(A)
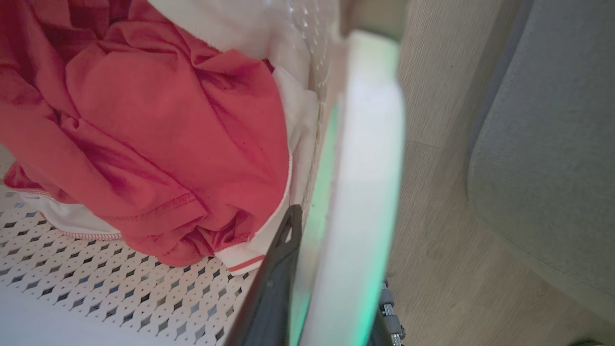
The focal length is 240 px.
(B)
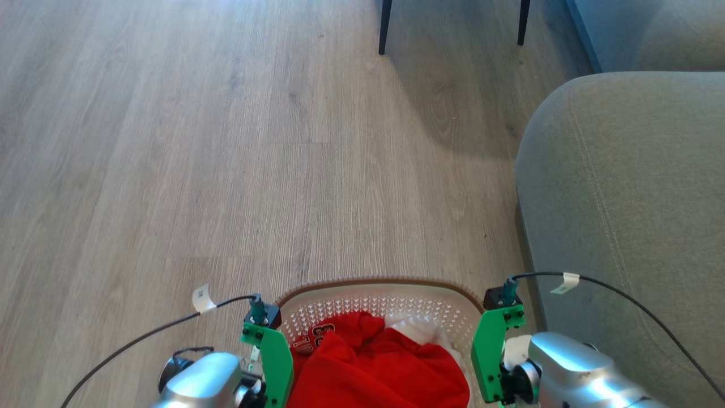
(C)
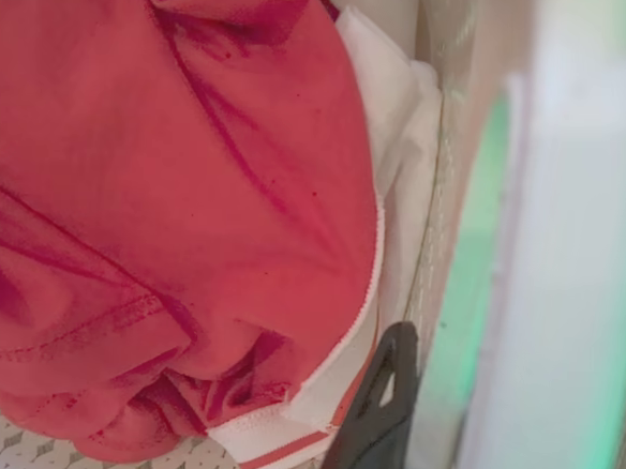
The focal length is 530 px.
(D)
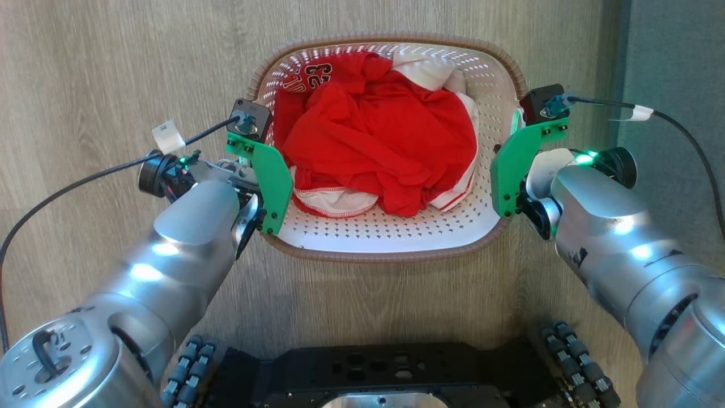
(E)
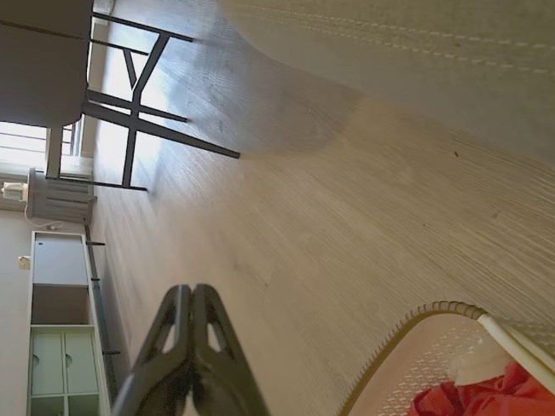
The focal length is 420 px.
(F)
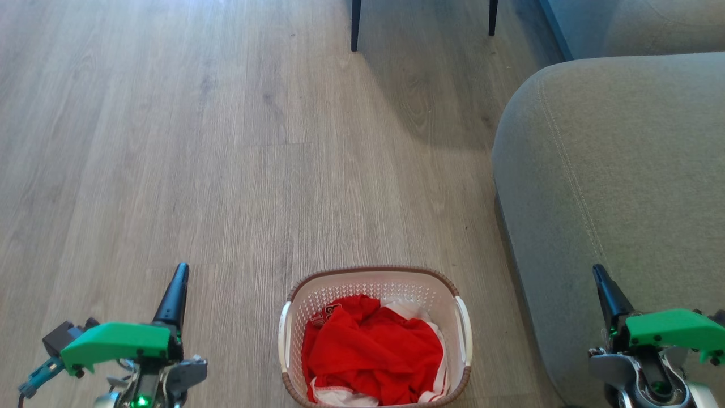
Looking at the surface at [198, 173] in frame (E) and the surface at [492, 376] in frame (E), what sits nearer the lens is the surface at [492, 376] in frame (E).
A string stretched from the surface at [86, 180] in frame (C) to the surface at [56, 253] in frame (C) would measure 2.1cm.
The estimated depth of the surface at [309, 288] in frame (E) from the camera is 81.3cm.
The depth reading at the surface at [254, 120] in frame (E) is 106.1cm.
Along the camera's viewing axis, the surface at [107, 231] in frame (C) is 15.8cm out.
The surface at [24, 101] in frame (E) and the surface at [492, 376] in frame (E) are 92.2cm apart.
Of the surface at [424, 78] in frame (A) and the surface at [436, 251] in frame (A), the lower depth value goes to the surface at [424, 78] in frame (A).
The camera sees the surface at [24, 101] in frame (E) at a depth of 82.3cm.
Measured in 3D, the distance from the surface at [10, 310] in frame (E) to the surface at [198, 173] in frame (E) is 210.5cm.
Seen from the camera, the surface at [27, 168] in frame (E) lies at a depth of 367.2cm.
